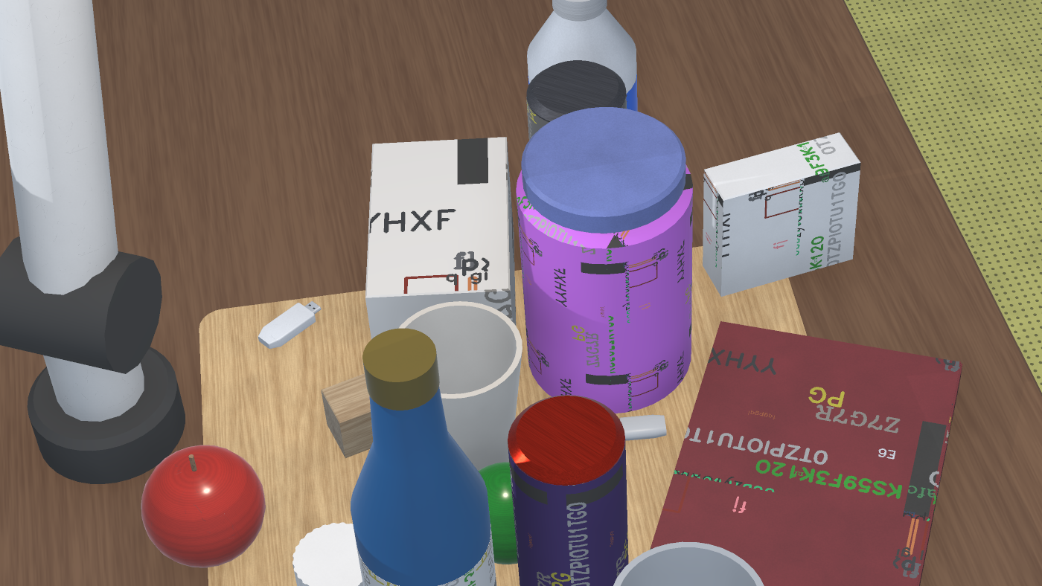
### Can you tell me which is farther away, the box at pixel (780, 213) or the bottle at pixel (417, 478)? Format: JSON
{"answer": "box"}

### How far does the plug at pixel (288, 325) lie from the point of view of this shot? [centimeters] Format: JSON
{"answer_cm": 118.6}

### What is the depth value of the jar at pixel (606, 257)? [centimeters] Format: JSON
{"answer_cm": 104.6}

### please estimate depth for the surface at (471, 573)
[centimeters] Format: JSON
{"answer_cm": 92.5}

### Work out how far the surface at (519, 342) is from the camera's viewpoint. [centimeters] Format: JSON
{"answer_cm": 106.2}

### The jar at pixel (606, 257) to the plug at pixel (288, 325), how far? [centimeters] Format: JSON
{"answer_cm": 22.5}

